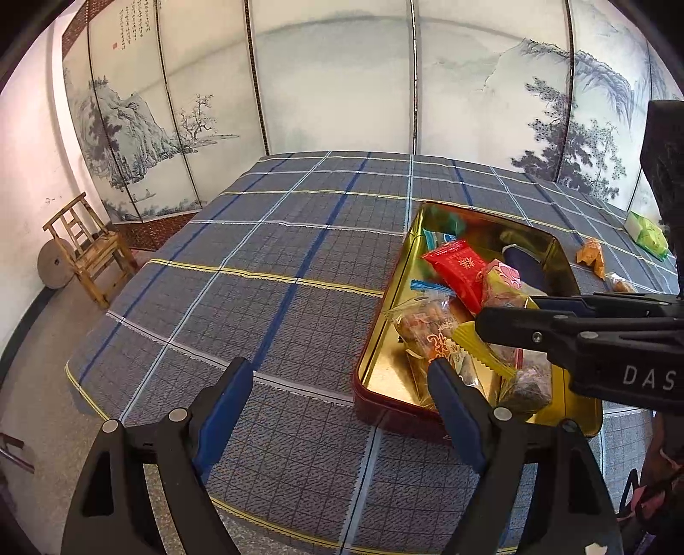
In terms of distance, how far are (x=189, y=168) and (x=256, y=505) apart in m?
1.283

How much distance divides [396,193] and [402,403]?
1.215 ft

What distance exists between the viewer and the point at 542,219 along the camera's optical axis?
0.352 m

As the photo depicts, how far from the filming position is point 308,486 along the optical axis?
0.134 metres

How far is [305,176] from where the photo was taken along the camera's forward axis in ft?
1.641

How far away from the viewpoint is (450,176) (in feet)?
1.557

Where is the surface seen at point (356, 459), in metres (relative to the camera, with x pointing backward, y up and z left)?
(-0.147, -0.111, -0.010)

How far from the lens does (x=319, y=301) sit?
0.250 meters

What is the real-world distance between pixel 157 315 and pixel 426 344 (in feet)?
0.916

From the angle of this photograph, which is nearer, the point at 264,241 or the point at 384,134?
the point at 264,241

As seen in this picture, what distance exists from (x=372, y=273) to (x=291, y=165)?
1.397 feet

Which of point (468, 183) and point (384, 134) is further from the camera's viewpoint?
point (384, 134)

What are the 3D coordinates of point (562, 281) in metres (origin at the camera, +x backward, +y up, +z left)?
(-0.203, 0.010, -0.233)

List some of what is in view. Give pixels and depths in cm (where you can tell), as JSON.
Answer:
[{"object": "gold-lined red tin", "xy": [376, 363], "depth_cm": 19.8}, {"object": "bamboo chair", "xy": [88, 248]}, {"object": "green pack", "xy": [648, 231]}, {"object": "orange pack", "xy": [592, 256]}, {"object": "painted folding screen", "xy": [334, 86], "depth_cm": 60.9}]

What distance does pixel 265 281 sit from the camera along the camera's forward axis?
27.3 centimetres

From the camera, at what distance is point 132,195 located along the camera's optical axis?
3.606ft

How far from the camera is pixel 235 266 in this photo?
29.7cm

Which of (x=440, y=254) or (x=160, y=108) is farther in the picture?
(x=160, y=108)
